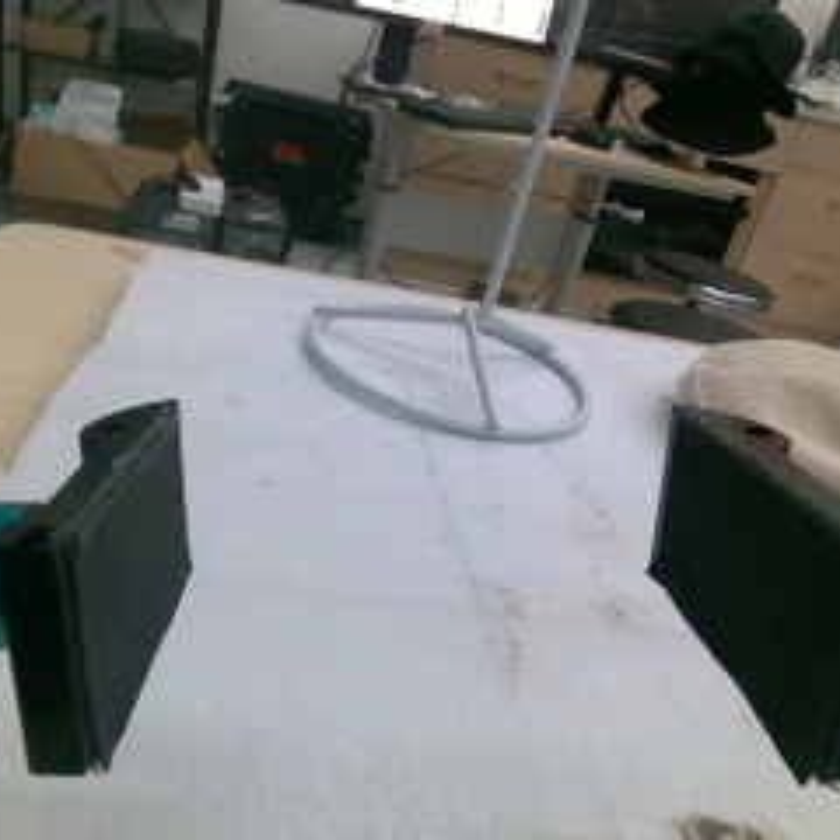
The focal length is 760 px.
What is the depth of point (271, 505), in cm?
24.0
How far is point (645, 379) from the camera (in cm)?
41.2
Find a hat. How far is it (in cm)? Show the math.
Pixel: (729, 82)
Endpoints: (675, 60), (792, 99)
Apparent size = √((792 - 675)² + (99 - 60)²) = 123 px
True size ≈ 24.6 cm
Depth = focal length × true size / apparent size = 760 × 24.6 / 123 = 152.0 cm
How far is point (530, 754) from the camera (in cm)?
17.5
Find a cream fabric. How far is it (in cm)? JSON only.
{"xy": [820, 393], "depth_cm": 32.7}
